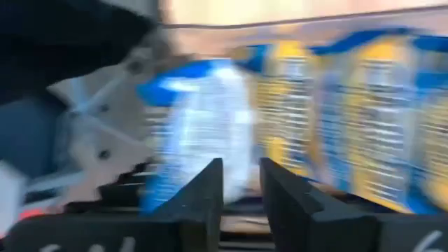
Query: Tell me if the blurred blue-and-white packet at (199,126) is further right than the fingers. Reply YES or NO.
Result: NO
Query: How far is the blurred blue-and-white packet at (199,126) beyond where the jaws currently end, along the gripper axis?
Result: 2.3in
